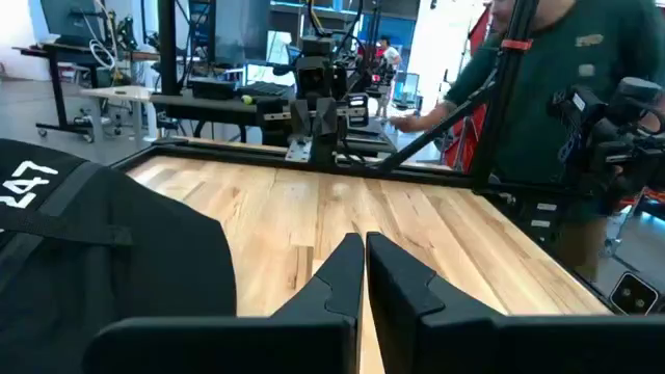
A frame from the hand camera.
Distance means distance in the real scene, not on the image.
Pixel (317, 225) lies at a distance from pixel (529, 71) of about sixty-five centimetres.
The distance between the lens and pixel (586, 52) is seventy-two centimetres.
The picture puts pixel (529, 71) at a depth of seventy-eight centimetres.
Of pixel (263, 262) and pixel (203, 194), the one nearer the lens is pixel (263, 262).
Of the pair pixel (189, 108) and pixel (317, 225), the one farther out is pixel (189, 108).
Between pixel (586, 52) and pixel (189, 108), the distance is one hundred six centimetres.
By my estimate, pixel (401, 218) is fifty-five centimetres from the camera.
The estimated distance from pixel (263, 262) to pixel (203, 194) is twenty-one centimetres.
